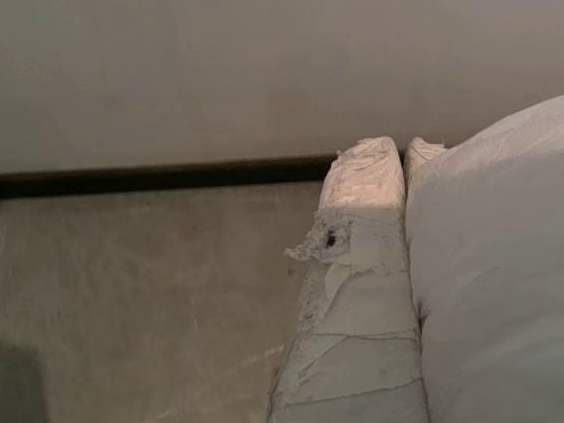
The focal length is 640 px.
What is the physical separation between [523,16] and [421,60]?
0.12m

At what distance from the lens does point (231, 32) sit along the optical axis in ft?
2.28

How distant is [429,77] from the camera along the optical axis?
749 mm

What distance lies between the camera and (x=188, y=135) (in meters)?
0.84

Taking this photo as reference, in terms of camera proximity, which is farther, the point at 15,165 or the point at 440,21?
the point at 15,165

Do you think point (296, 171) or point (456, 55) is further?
point (296, 171)

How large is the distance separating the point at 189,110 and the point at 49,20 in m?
0.19

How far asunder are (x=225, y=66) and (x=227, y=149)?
151 mm

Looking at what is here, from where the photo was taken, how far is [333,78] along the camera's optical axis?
751 millimetres

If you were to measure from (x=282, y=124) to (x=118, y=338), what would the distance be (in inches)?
12.92

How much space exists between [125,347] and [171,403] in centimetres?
9.3

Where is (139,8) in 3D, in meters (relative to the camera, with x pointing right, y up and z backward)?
(-0.144, 0.207, -0.670)

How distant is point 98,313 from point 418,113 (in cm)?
46.7

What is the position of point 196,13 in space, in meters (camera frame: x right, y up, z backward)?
(-0.087, 0.204, -0.673)

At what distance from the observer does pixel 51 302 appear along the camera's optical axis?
0.83 meters

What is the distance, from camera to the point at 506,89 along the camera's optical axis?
2.508 feet

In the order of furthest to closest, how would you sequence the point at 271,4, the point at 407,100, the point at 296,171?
the point at 296,171 → the point at 407,100 → the point at 271,4

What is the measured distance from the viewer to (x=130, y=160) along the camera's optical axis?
88.7 cm

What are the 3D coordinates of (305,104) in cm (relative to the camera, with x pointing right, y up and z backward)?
(3.0, 13.1, -78.9)

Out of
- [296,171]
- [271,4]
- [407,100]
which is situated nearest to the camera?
[271,4]

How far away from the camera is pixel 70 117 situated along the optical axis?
0.81 meters

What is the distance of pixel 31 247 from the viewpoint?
2.898 feet

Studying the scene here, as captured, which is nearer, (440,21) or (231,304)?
(440,21)
